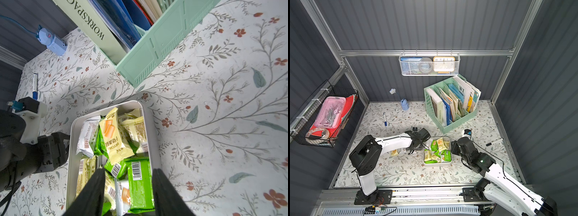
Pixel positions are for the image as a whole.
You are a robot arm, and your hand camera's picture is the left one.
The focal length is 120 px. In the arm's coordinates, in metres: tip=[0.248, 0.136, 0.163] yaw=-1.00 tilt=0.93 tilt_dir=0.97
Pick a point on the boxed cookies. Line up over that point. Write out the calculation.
Boxed cookies: at (114, 138)
Where the gripper would land: (169, 164)
Offset right in the picture ≈ -0.079 m
Offset up in the picture ≈ 0.040 m
Picture right, in the arm's axes = (cos(yaw), sin(yaw)) = (cos(-1.00), sin(-1.00)) = (0.540, -0.841)
Picture up, in the arm's axes = (-sin(yaw), cos(yaw)) = (0.841, 0.540)
Move = offset right × picture right + offset up × picture up = -0.079 × (0.540, -0.841) + 0.040 × (0.841, 0.540) = (-0.009, 0.088) m
Goal = tip + move = (0.248, 0.136) + (-0.009, 0.088) = (0.239, 0.224) m
Length of the move = √((-0.009)² + 0.088²) = 0.088 m
Already lined up (within 0.02 m)? 0.088 ≥ 0.02, so no
